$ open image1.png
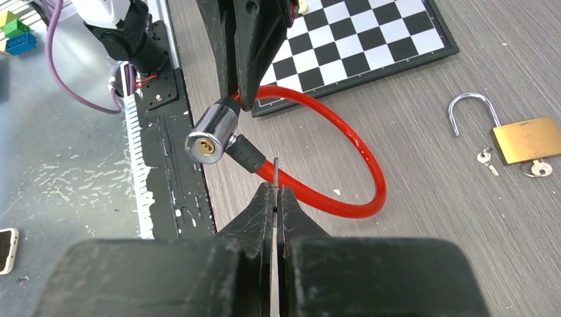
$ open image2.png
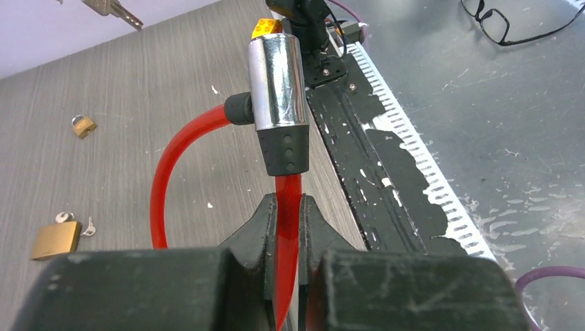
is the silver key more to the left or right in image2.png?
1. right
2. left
2.
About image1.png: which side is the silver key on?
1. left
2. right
2.
